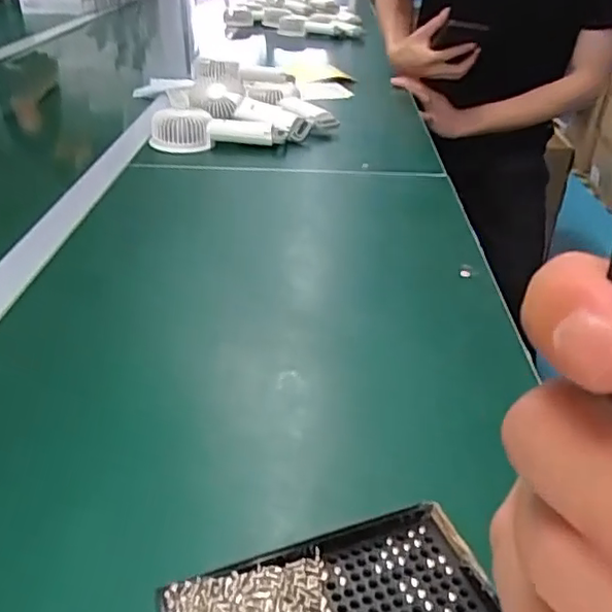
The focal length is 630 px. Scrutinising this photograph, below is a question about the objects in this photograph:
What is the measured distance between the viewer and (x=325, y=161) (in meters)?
0.788

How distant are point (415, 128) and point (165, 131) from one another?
15.13 inches

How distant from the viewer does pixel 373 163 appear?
78.0cm

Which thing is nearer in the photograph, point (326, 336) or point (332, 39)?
point (326, 336)

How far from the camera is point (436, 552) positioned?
0.297m

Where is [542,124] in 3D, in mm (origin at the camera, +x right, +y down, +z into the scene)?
(461, -355, 1223)

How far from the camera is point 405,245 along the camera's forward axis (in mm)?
618

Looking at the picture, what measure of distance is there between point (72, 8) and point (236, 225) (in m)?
1.364

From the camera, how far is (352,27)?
1.520 m

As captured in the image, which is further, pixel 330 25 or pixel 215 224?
pixel 330 25

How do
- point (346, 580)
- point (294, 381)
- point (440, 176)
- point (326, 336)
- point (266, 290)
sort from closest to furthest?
1. point (346, 580)
2. point (294, 381)
3. point (326, 336)
4. point (266, 290)
5. point (440, 176)

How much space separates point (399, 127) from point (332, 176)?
0.826 feet

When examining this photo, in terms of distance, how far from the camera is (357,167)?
774mm

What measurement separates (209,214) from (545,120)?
2.745 ft

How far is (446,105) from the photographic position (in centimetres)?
115.2

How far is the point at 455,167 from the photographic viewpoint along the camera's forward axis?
1259 millimetres

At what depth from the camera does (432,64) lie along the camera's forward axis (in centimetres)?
107.7

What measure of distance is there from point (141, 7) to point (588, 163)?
5.550 feet

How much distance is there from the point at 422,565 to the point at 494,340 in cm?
21.9

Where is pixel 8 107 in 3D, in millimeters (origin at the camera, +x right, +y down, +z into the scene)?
(-980, -654, 2067)

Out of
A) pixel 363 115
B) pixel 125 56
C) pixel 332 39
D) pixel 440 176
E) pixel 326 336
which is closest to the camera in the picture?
pixel 326 336

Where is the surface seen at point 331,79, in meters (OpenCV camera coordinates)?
(0.045, -0.405, 1.124)

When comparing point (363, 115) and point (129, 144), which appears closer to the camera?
point (129, 144)
